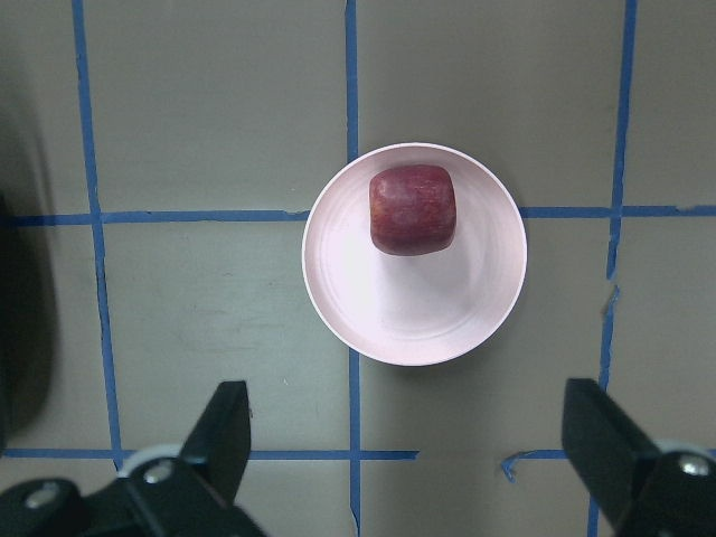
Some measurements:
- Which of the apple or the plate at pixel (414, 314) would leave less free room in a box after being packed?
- The plate
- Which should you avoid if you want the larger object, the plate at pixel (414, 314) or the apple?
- The apple
